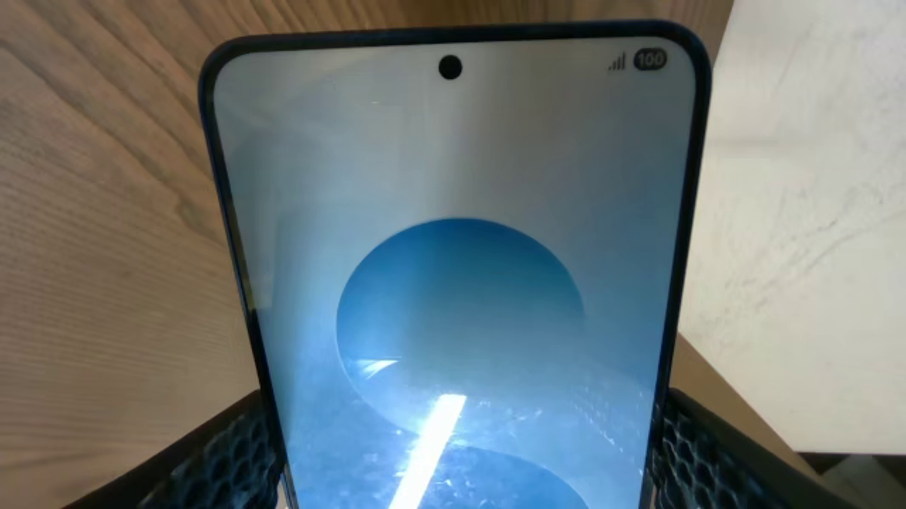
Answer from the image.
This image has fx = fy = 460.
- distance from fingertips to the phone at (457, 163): 53 millimeters
